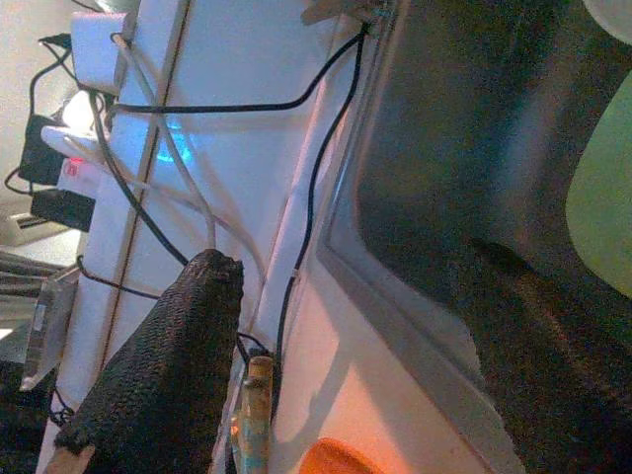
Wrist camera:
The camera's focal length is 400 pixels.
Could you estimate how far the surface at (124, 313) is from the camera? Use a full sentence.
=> From the viewpoint of this photo, the surface at (124, 313) is 46.0 centimeters away.
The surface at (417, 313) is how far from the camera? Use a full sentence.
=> Along the camera's viewing axis, the surface at (417, 313) is 20.2 centimeters out.
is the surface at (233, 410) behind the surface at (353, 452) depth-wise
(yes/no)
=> yes
